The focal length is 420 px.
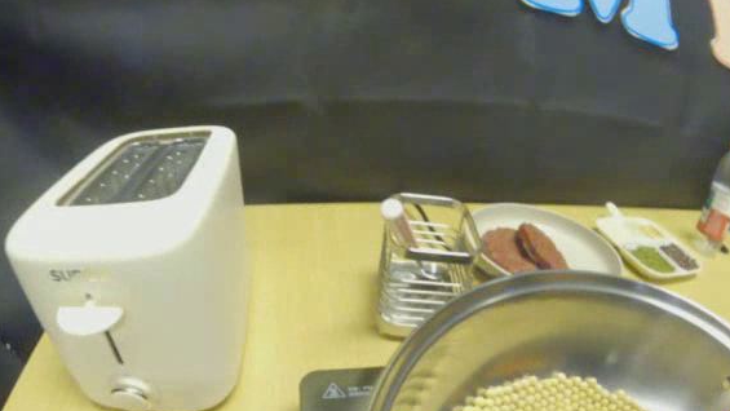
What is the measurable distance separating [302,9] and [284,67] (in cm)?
9.0

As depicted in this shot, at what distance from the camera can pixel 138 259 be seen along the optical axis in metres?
0.160

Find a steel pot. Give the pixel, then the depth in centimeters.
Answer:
(597,343), 20.7 centimeters

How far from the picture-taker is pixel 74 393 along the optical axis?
0.226 m

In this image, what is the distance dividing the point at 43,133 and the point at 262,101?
0.321 m

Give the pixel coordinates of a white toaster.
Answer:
(138, 270)

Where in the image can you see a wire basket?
(416, 257)

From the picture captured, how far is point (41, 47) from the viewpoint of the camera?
15.18 inches

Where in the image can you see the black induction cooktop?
[336,392]

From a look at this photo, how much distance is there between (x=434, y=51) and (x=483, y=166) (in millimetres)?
202

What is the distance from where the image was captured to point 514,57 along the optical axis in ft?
1.714

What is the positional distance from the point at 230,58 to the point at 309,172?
206mm

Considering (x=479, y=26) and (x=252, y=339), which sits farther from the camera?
(x=479, y=26)

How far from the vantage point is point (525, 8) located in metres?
0.482

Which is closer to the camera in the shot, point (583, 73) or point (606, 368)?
point (606, 368)

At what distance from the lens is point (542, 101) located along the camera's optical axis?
0.549m

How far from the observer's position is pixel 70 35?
0.395 metres

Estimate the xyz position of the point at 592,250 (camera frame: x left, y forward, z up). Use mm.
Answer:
(-295, 473, -53)

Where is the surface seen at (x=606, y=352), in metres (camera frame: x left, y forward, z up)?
(-0.152, 0.206, -0.092)

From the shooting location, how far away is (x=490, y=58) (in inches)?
20.61

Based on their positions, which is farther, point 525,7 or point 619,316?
point 525,7
